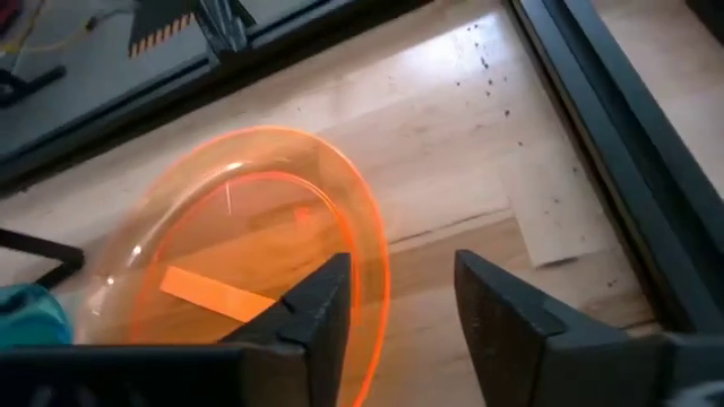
Checking: how far is pixel <300, 89> from my camera right now (meters)? Digits only.
0.202
Checking: how far is pixel <169, 49> from my camera right now (meters)? Digits only.
2.102
Checking: how far is pixel <421, 81> from my camera right now (meters)? Digits only.
0.172
Checking: how far is pixel <417, 295> from my camera right now (meters)? Digits only.
0.134
